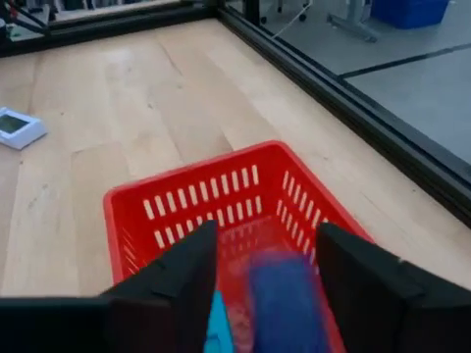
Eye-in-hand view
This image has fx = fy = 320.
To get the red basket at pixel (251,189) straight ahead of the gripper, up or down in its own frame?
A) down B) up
A
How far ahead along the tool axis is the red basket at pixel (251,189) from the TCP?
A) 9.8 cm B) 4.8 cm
A
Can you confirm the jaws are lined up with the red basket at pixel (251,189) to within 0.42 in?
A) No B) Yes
A
